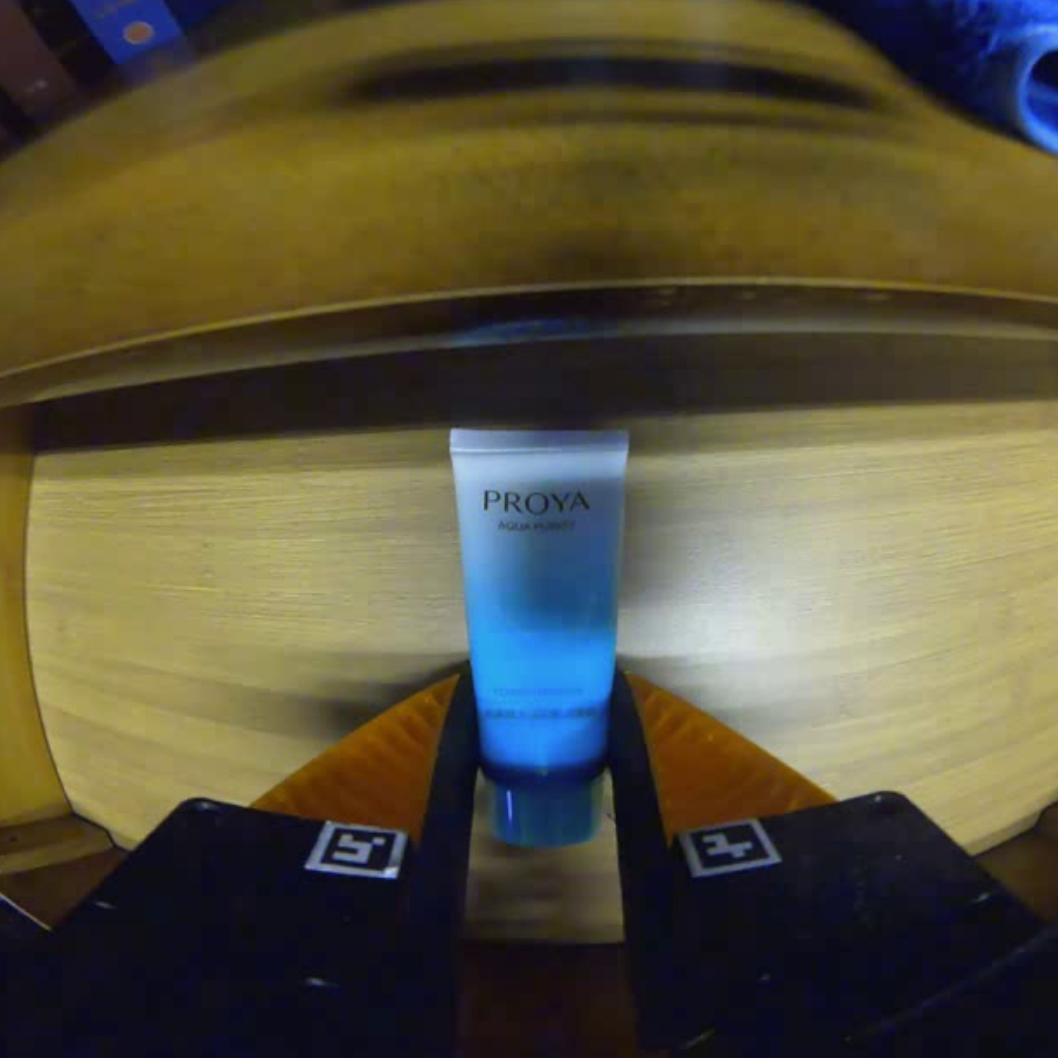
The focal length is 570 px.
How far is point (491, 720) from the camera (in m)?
0.115
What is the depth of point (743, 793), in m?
0.078
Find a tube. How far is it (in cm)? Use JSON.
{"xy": [538, 595], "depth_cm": 10.9}
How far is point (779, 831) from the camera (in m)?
0.061
